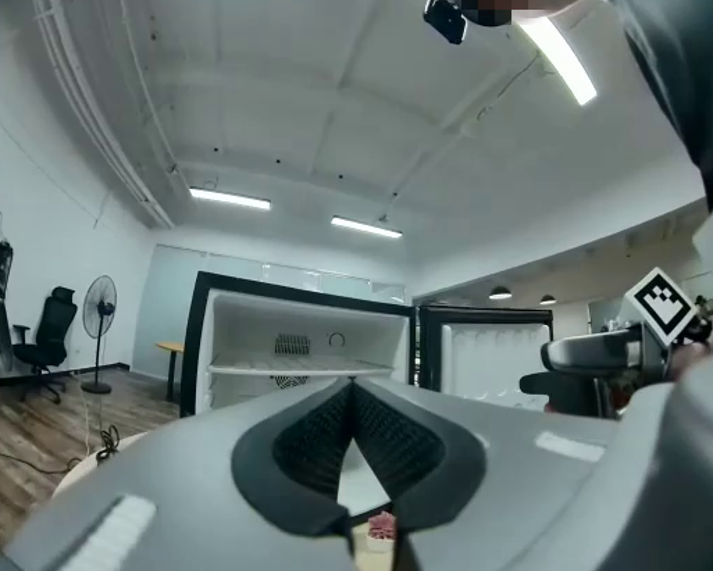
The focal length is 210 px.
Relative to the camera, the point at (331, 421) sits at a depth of 9 cm.
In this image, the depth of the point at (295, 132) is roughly 269 cm.
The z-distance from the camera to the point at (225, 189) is 371 cm.
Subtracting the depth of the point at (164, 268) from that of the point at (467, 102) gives -127 cm.
